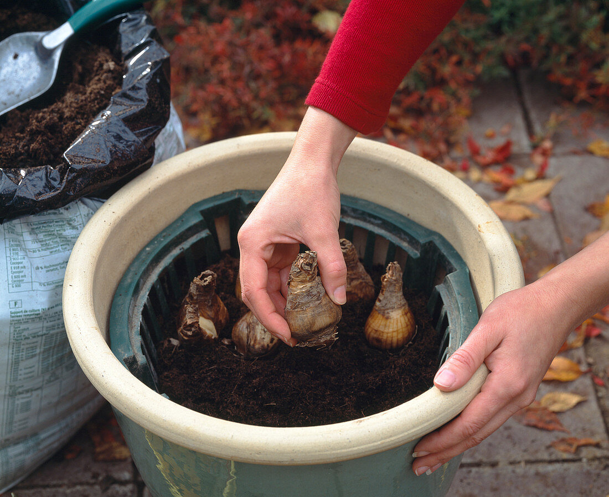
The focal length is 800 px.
[INFO] real distance the surface at (95, 232) to the green plastic bulb basket @ (222, 229): 17.5 cm
[INFO] deeper object, the surface at (225, 192) vs the surface at (95, 232): the surface at (225, 192)
[INFO] estimated depth of the green plastic bulb basket @ (222, 229): 85.5 cm
[INFO] the surface at (35, 262) distance from lens: 75.2 cm
[INFO] the surface at (206, 260) camera range: 85.4 cm
